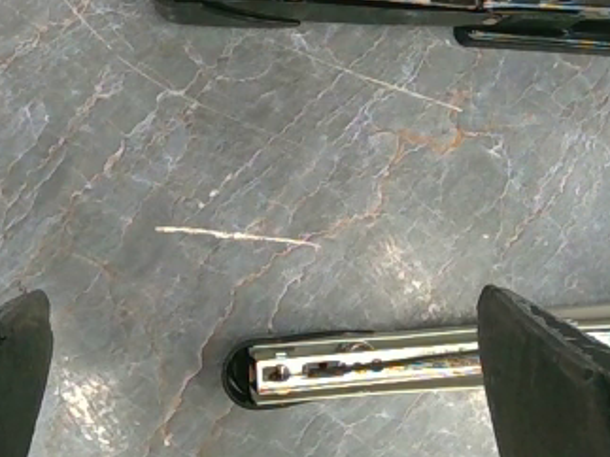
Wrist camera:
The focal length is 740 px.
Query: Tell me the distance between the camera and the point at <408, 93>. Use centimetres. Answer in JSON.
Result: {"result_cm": 33.0}
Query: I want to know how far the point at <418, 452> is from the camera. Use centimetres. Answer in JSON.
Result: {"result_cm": 32.3}
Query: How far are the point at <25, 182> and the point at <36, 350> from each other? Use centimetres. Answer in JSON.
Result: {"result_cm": 17.3}
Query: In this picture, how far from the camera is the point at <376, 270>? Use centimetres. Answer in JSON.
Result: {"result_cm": 32.3}
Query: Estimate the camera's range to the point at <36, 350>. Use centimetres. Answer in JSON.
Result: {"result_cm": 13.9}
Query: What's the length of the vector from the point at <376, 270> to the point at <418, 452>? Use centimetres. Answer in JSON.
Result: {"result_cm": 8.0}
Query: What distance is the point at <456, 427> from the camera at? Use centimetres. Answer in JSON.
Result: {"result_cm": 32.7}
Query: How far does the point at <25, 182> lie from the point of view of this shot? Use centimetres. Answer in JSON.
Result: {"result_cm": 29.5}
